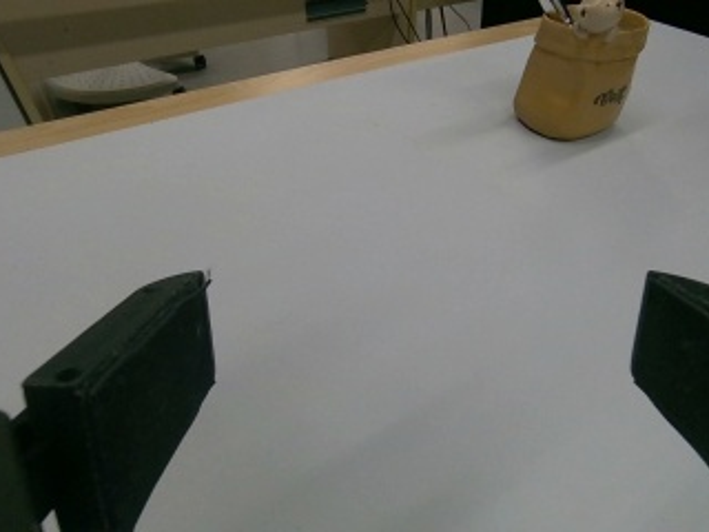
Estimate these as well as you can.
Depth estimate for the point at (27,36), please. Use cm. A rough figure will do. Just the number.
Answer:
118
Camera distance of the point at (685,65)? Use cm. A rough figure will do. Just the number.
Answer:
47
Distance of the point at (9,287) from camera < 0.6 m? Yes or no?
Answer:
Yes
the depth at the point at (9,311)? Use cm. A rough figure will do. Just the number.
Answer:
24
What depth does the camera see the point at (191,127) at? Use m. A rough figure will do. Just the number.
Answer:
0.39
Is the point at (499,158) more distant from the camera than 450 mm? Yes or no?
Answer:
No
